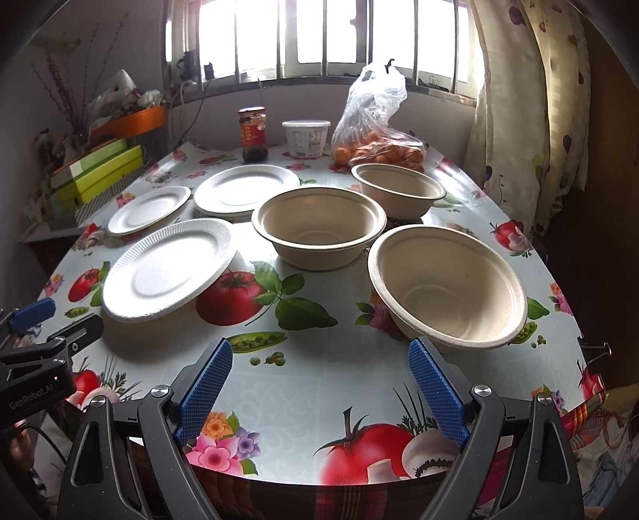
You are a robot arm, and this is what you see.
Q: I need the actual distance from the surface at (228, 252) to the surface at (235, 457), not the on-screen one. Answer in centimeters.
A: 18.1 cm.
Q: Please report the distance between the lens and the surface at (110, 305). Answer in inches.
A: 7.0 in.
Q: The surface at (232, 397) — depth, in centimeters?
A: 14.4 cm.
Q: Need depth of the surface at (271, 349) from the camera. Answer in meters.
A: 0.176 m.
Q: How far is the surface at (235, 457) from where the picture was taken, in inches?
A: 4.4 in.
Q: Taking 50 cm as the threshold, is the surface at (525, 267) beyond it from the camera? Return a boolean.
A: False
